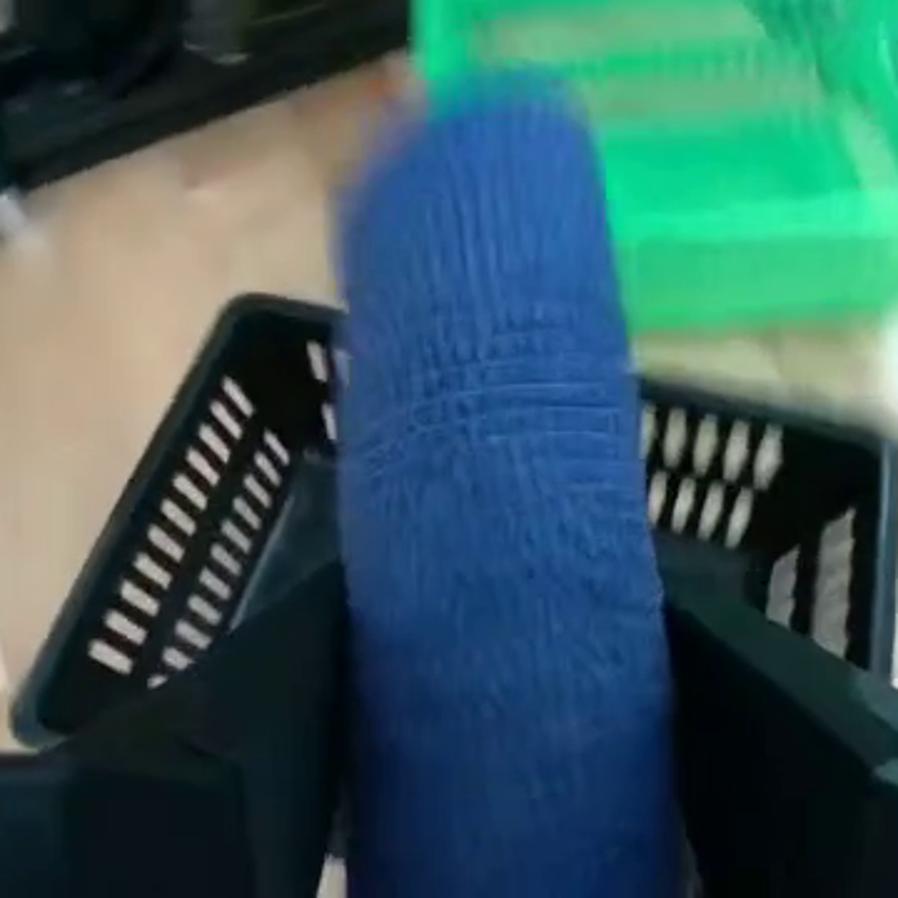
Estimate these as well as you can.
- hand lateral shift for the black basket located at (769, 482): right 71mm
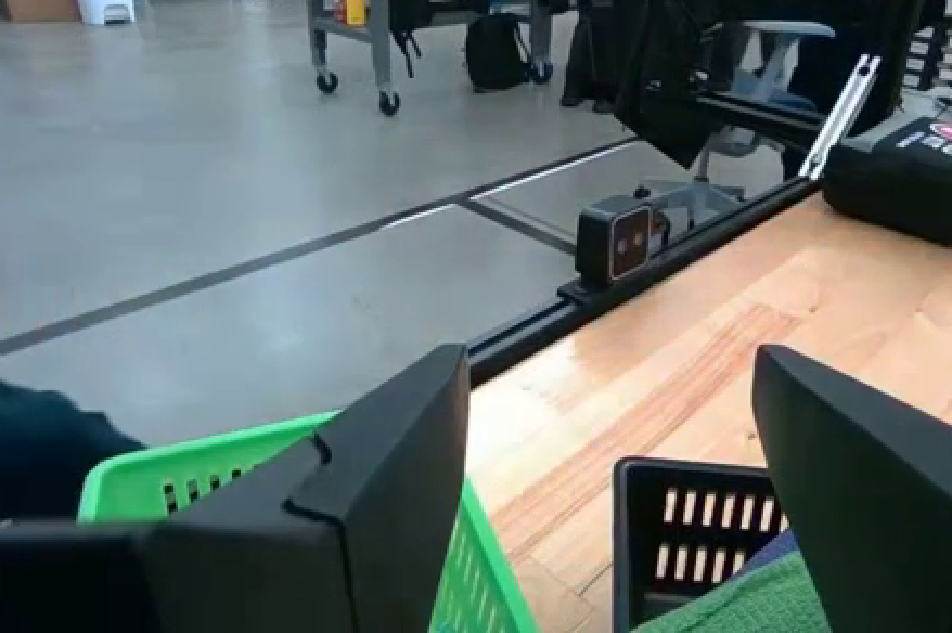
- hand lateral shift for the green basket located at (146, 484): left 146mm
